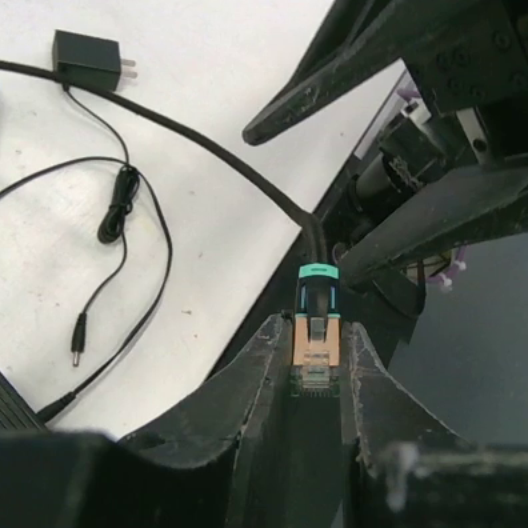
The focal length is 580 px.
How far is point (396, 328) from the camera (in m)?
0.528
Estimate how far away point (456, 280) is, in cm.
59.6
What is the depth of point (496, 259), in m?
0.647
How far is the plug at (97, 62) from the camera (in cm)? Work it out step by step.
Real size ≈ 7.2 cm
Endpoints: (52, 53), (134, 70)
Apparent size = √((134 - 52)² + (70 - 53)²) = 84 px
Distance from the camera = focal length × real size / apparent size = 580 × 7.2 / 84 = 49.7 cm
